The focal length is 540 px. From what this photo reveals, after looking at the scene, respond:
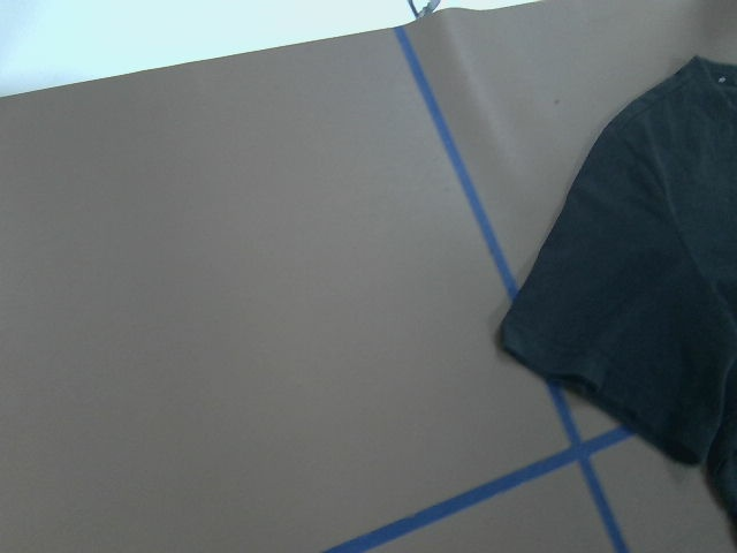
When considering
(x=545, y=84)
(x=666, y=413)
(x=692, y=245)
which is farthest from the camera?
(x=545, y=84)

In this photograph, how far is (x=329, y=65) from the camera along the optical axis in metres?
0.481

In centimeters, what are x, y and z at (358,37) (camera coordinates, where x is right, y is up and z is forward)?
(-1.0, 22.4, 49.6)

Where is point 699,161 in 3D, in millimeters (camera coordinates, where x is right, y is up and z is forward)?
(311, 111, 503)

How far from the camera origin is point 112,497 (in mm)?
342

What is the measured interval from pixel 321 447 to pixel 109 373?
154mm

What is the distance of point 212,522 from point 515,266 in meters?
0.294

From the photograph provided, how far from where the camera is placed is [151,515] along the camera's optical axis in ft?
1.122

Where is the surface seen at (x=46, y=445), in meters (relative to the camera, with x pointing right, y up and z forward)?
(-0.210, -0.108, 0.347)

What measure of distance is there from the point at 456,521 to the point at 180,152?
34.8 cm

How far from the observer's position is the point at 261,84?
0.464 meters

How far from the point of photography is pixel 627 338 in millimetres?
429

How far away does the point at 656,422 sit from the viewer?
412 millimetres

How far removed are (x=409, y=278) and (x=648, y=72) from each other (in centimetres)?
34.3

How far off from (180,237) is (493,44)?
34.6cm

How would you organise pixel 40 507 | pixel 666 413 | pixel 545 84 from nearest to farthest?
pixel 40 507 < pixel 666 413 < pixel 545 84

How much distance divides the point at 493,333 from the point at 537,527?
0.140m

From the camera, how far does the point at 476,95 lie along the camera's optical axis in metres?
0.493

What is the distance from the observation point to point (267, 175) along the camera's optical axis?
43.5 cm

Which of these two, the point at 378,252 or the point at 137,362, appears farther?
the point at 378,252

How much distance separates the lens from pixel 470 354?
1.344ft

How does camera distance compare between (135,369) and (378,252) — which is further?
(378,252)

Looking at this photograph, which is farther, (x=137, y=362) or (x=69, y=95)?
(x=69, y=95)
